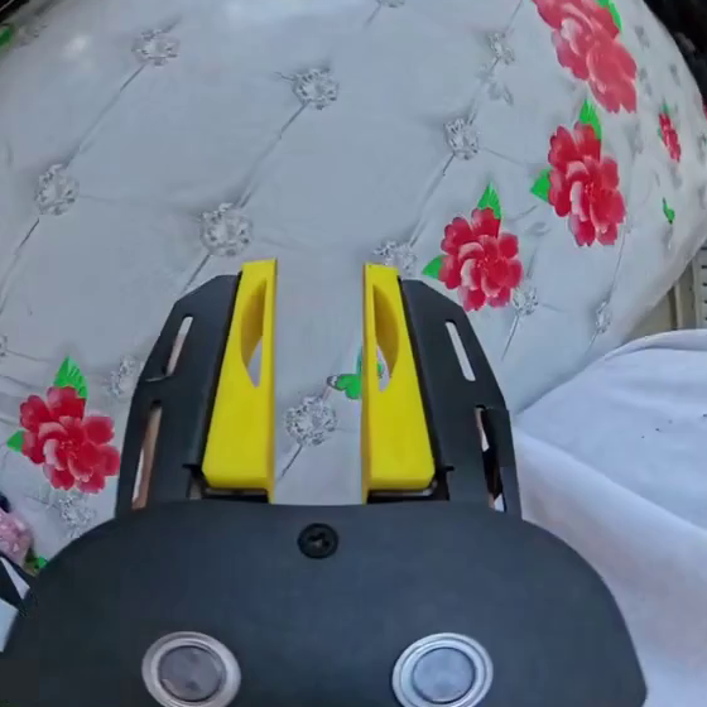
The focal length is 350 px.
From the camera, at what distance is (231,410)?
74mm

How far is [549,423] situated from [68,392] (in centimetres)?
23.6

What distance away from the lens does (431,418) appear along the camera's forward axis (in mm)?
78

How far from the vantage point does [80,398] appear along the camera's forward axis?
127mm

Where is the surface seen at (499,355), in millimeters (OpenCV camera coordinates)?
(74, 3, 175)

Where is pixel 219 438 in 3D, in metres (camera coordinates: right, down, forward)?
(-0.027, 0.018, 0.070)

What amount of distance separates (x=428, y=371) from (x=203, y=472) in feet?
0.179

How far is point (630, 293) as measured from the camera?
0.671 feet

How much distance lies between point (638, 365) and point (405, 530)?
0.227m

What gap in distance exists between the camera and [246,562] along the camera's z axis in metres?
0.051

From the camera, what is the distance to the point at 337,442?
0.156 metres

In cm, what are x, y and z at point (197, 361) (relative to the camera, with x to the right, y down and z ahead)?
(-3.7, 0.3, 8.1)

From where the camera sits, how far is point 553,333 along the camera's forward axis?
18.4 centimetres

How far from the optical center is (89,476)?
0.418 ft

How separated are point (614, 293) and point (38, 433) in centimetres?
33.2

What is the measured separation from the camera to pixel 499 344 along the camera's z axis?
175 millimetres
